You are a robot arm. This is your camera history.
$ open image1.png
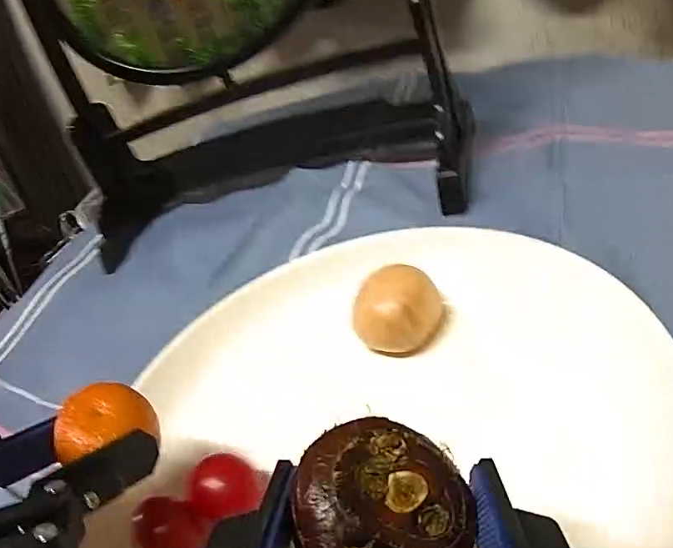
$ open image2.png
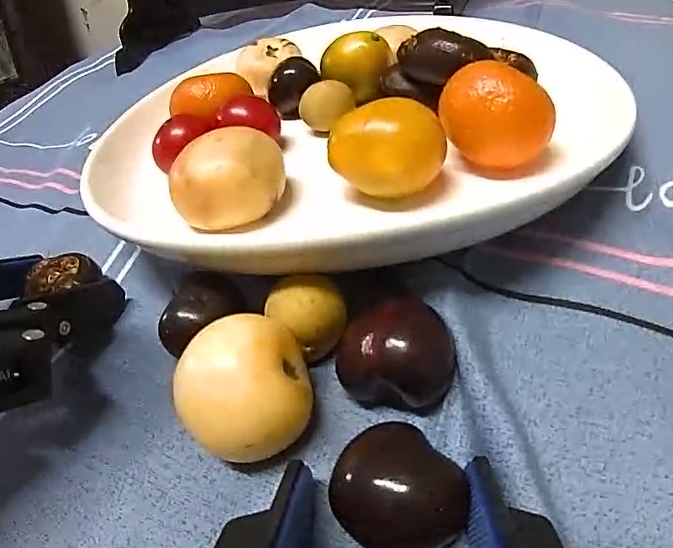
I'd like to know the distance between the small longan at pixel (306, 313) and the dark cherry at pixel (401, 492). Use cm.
6 centimeters
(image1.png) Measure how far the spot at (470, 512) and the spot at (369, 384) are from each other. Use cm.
14 centimeters
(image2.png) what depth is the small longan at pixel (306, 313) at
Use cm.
15 centimeters
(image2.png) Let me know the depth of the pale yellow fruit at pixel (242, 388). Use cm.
12 centimeters
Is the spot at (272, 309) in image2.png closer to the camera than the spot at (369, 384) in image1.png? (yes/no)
Yes
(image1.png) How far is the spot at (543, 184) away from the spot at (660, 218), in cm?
8 centimeters
